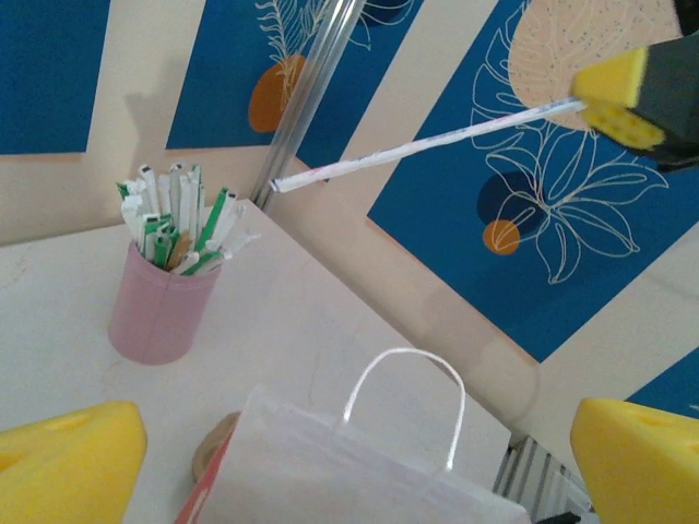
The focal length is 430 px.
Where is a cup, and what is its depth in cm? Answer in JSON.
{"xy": [158, 310], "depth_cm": 48.2}
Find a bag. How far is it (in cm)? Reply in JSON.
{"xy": [292, 464], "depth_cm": 30.0}
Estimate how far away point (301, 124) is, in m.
0.88
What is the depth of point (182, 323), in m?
0.51
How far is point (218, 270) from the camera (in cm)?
50.4
